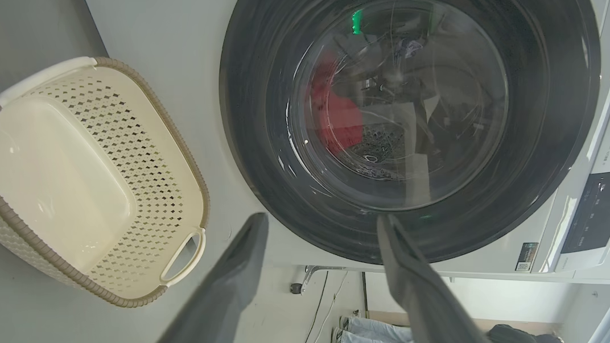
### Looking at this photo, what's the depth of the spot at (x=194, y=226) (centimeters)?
42.7 cm

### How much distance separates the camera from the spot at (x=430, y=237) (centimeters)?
38.2 cm

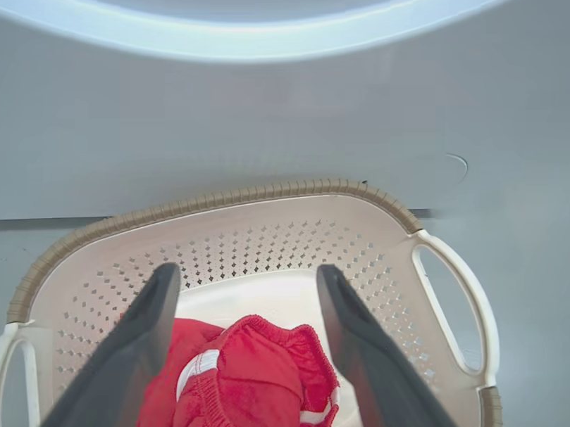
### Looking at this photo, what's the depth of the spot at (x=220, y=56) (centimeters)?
18.9 cm

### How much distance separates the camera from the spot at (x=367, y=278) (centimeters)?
29.1 cm

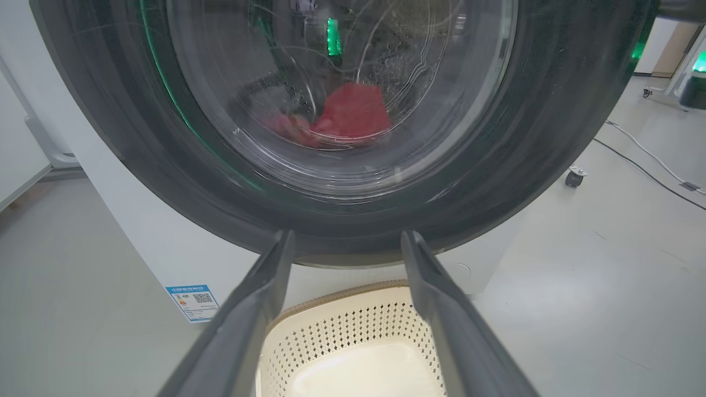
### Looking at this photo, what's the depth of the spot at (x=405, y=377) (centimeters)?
42.7 cm

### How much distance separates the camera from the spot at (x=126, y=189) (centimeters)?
30.3 cm

